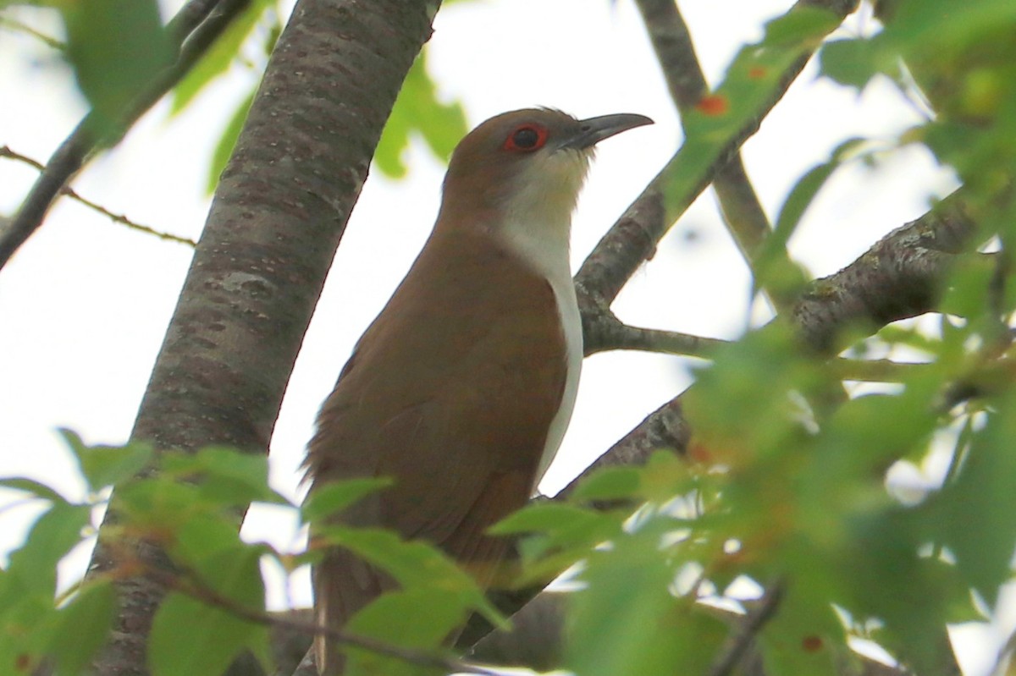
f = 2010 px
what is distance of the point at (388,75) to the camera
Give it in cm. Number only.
51.7
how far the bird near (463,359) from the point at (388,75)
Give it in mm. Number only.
81
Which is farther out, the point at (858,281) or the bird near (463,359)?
bird near (463,359)
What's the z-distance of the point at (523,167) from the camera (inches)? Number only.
25.2
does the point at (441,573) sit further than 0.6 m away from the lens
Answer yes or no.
No
